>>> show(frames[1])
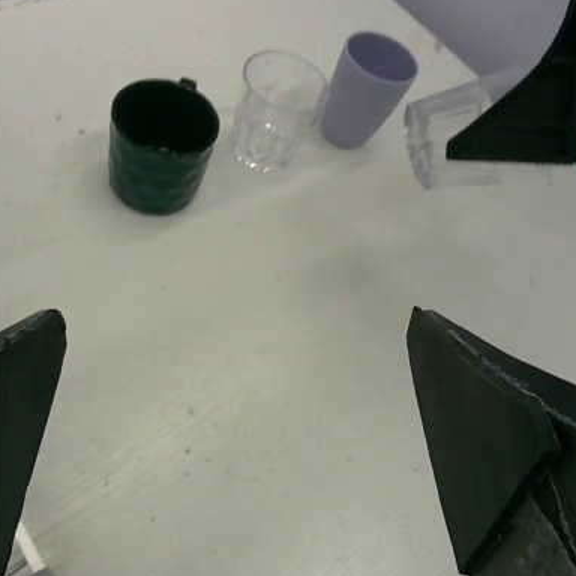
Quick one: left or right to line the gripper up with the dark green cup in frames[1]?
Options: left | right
left
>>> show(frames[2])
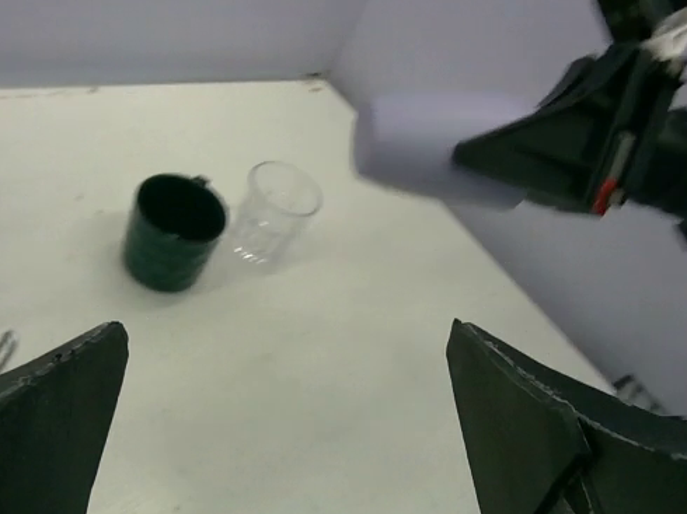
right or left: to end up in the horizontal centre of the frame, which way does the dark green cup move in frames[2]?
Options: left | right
right
